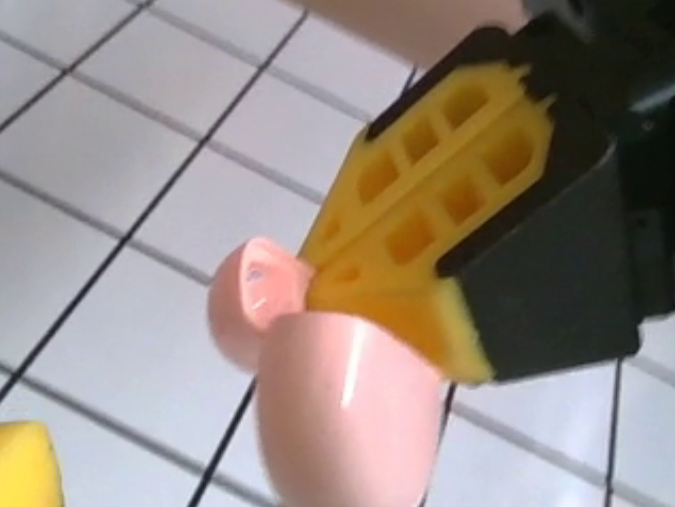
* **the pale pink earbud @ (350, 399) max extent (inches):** 1.9
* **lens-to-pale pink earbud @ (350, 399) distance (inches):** 5.1
